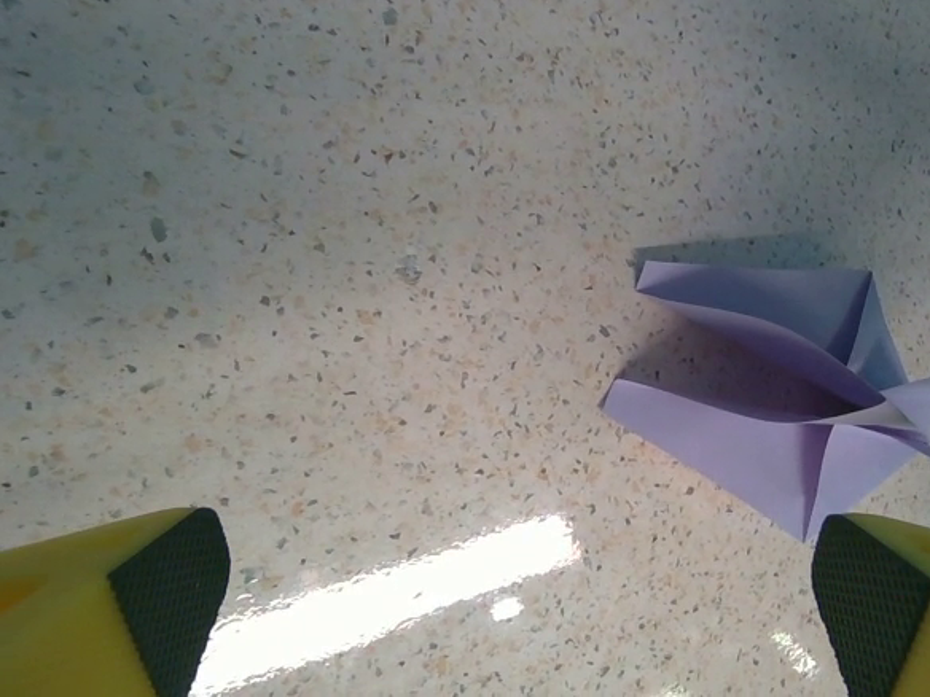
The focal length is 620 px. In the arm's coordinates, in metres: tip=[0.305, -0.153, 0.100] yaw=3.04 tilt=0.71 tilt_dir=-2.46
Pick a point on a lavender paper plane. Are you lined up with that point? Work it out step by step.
Lavender paper plane: pixel (801, 467)
Spot straight below the gripper: (349, 439)
Error right in the picture ~ 0.182 m
Error up in the picture ~ -0.028 m
Picture right, in the arm's axes = (cos(yaw), sin(yaw)) = (cos(3.04), sin(3.04)) = (-0.995, 0.101)
Picture up, in the arm's axes = (-sin(yaw), cos(yaw)) = (-0.101, -0.995)
Move = error right * picture right + error up * picture up = 0.182 * (-0.995, 0.101) + (-0.028) * (-0.101, -0.995) = (-0.178, 0.046) m
New position = tip + move = (0.305, -0.153) + (-0.178, 0.046) = (0.127, -0.107) m
Length of the move = sqrt((-0.178)**2 + 0.046**2) = 0.184 m
Lined up (within 0.02 m)? 0.184 >= 0.02, so no
